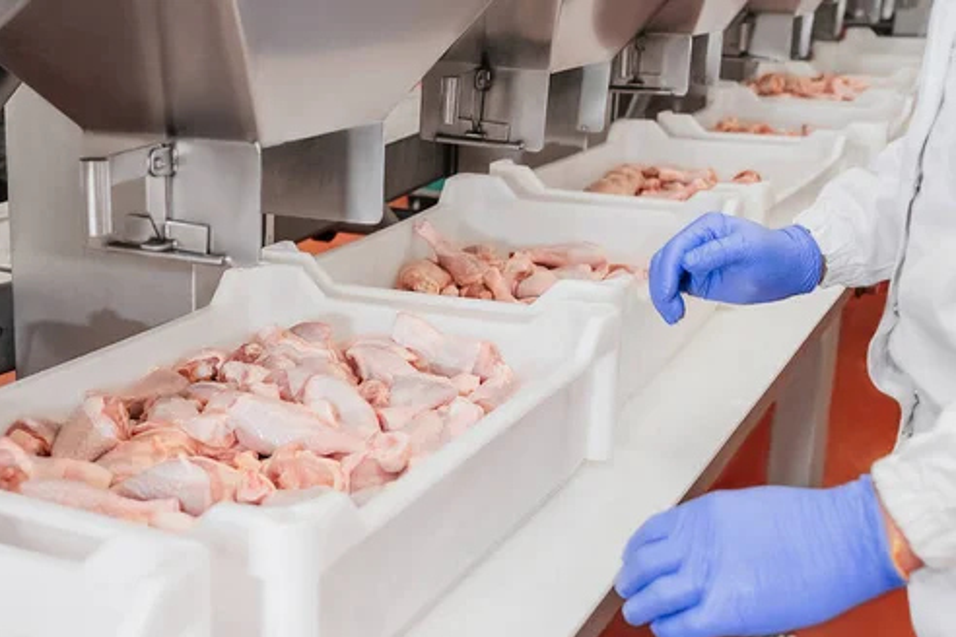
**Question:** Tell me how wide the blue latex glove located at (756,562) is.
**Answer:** Roughly 0.10m.

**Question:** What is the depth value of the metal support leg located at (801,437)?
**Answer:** I'd say 2.78m.

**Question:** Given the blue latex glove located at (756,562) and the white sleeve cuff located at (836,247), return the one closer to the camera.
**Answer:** Going with the blue latex glove.

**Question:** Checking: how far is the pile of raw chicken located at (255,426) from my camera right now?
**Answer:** 1.52m.

